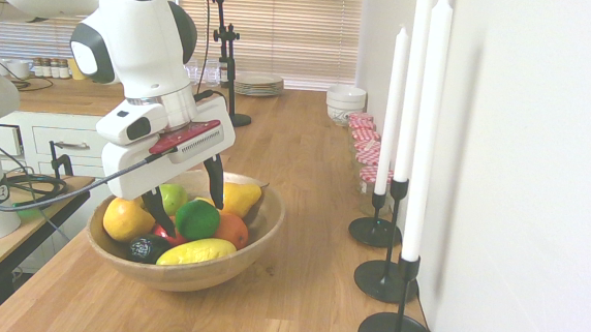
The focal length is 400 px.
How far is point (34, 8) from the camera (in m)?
0.654
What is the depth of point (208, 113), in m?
0.598
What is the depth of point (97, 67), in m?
0.525
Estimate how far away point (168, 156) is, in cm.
56.4
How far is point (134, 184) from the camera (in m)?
0.534
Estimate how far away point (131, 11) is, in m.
0.475
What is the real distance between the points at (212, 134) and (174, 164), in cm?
7.4
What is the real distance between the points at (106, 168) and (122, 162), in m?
0.027
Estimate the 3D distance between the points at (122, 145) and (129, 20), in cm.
15.2
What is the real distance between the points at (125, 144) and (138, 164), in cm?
3.9
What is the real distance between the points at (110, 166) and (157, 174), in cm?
6.4
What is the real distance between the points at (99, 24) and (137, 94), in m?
0.101
